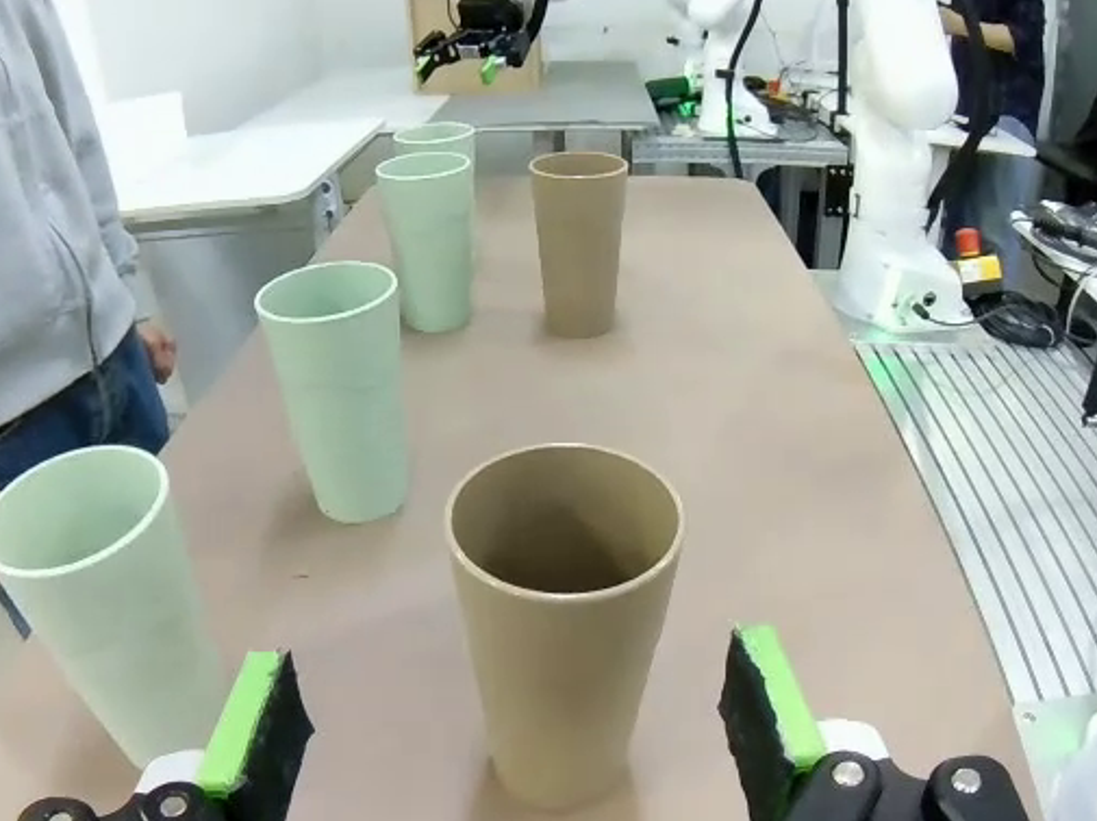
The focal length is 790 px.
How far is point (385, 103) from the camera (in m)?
2.427
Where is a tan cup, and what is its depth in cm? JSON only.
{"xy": [565, 615], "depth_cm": 24.8}
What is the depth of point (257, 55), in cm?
275.5
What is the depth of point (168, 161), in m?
1.622
